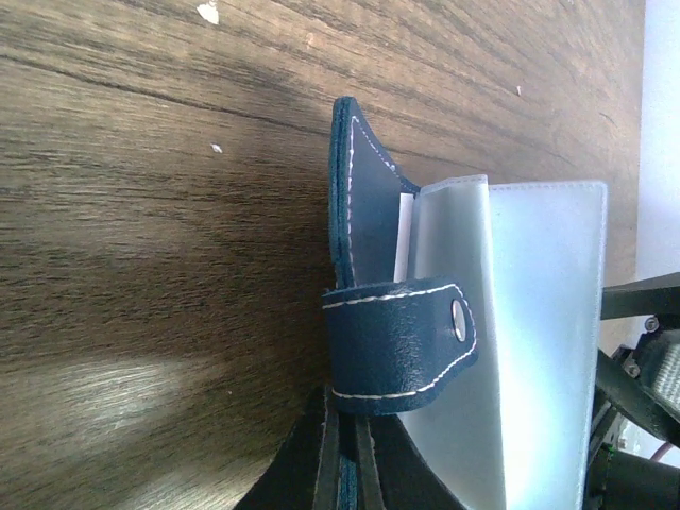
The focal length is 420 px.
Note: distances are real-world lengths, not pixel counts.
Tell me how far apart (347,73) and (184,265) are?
0.08 meters

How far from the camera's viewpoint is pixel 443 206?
0.360 ft

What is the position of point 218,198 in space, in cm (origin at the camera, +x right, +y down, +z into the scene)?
(-3.0, -1.4, 9.8)

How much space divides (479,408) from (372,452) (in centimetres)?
5.1

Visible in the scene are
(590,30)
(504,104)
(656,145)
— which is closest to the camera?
(504,104)

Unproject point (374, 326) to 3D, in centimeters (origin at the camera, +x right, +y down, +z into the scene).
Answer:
(0.5, 1.2, 7.2)

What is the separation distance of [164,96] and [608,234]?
454 mm

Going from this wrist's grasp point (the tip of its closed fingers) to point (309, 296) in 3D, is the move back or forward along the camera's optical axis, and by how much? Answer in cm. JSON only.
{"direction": "forward", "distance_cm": 2.6}

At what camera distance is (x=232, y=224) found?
3.96 inches

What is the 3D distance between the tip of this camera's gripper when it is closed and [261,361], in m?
0.03

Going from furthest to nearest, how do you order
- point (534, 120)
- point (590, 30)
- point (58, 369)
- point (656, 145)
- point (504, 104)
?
point (656, 145) > point (590, 30) > point (534, 120) > point (504, 104) > point (58, 369)

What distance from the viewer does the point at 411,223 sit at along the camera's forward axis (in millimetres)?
115

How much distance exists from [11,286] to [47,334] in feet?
0.03

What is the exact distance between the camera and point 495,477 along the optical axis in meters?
0.10

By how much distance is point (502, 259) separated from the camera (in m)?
0.11

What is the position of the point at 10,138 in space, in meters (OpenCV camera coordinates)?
(-0.056, -0.020, 0.069)

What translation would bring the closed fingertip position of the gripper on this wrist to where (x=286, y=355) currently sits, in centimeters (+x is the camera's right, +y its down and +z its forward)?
(-1.7, -0.8, 2.0)

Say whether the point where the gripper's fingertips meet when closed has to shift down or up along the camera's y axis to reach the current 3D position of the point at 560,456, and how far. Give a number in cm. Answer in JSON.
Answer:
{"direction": "down", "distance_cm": 2.3}

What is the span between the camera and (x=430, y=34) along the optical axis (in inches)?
6.42

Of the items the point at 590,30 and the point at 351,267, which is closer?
the point at 351,267

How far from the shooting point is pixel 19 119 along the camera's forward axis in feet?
0.23

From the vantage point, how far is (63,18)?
7.4 cm

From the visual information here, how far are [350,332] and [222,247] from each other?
43mm

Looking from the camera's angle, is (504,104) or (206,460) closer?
(206,460)

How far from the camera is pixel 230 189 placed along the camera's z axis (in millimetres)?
100

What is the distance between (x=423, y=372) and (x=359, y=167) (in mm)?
44

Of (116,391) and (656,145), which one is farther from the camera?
(656,145)
